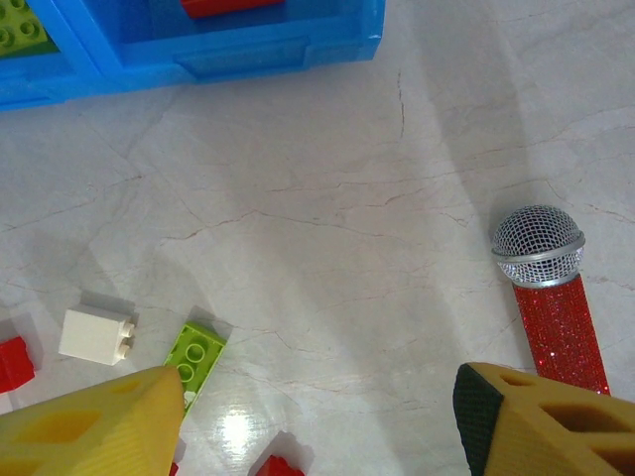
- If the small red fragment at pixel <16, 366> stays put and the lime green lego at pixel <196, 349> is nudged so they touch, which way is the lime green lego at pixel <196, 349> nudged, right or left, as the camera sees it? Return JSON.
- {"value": "left"}
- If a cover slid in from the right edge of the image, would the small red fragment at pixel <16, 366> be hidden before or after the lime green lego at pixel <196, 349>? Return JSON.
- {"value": "after"}
